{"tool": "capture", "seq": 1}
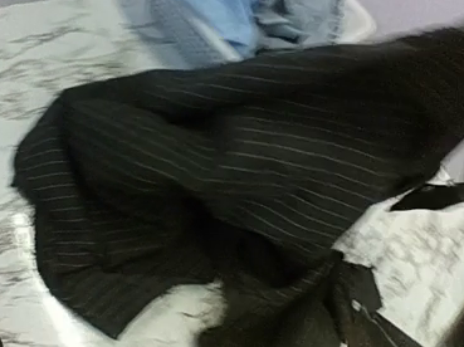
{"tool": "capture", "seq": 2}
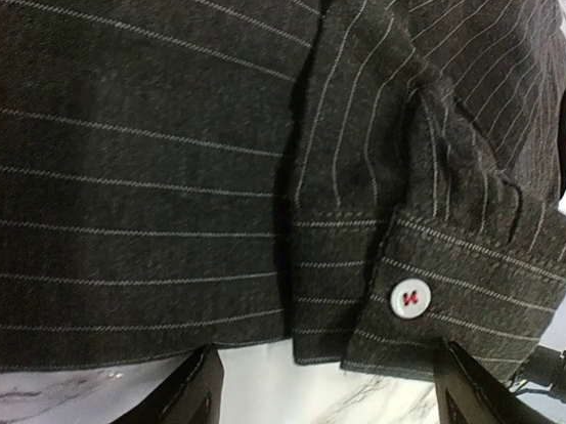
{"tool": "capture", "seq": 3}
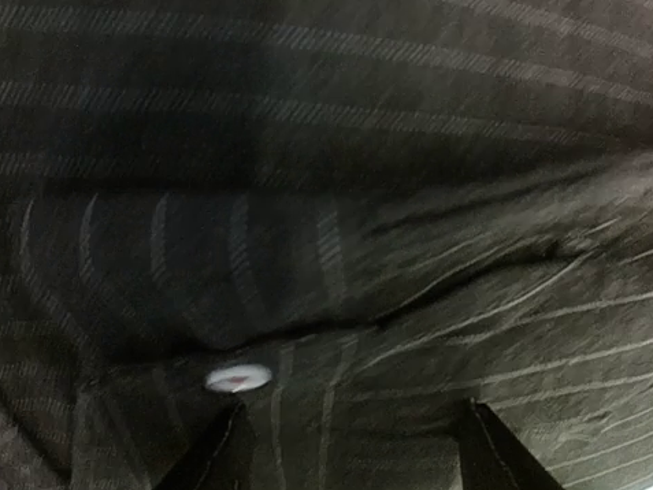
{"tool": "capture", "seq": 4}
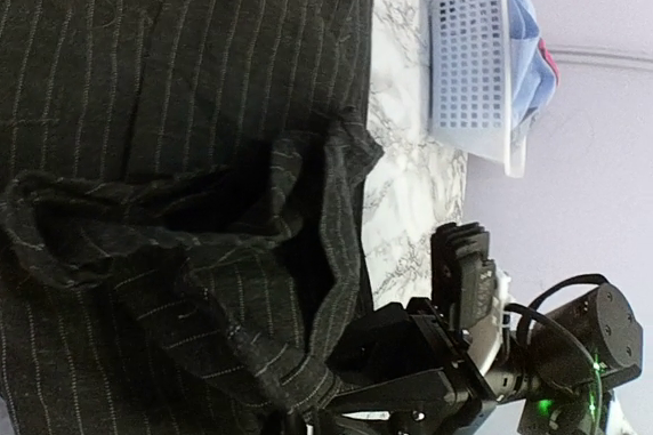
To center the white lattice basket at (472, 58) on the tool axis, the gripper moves 8 in right and 4 in up.
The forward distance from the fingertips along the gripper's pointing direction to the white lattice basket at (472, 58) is 14 in.
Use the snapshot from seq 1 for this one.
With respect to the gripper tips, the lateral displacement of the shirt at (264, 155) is 3 in right.
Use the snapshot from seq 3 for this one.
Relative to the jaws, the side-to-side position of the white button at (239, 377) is 1 in left.
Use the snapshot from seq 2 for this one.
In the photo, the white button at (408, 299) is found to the right of the gripper.
